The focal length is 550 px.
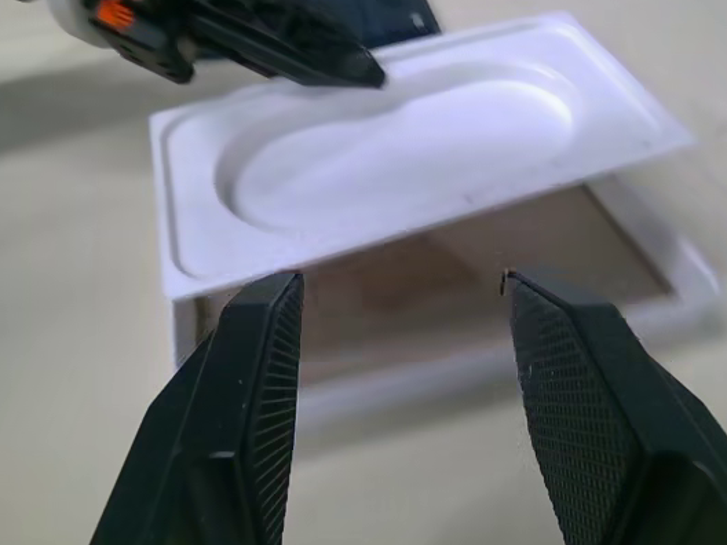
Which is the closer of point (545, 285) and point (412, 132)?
point (545, 285)

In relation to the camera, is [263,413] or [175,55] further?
[175,55]

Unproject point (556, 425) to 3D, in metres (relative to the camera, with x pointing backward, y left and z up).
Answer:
(-0.079, -0.028, -0.022)

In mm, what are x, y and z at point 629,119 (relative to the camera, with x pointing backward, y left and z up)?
(-189, -94, 54)

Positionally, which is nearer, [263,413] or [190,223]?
[263,413]

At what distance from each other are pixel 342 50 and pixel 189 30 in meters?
0.059

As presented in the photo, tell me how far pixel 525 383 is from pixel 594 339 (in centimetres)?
2.5

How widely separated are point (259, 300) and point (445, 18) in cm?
34.8

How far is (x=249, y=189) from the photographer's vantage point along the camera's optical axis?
0.623ft

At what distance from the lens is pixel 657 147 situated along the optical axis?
0.586ft

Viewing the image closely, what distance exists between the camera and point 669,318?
20.3 cm

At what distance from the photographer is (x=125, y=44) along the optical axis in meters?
0.199

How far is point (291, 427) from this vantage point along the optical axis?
0.264 feet

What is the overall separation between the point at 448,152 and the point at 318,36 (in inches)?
2.53

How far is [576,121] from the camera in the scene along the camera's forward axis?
0.194 m

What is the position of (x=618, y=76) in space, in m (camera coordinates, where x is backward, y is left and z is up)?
(-0.203, -0.097, 0.074)

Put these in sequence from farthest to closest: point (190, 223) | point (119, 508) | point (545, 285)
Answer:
point (190, 223), point (545, 285), point (119, 508)

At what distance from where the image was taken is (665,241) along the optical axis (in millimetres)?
228

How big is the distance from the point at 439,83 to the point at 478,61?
0.057 ft

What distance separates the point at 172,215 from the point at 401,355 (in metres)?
0.088

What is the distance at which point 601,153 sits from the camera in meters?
0.179

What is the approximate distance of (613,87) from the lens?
201mm

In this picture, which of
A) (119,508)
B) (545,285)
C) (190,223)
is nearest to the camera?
(119,508)
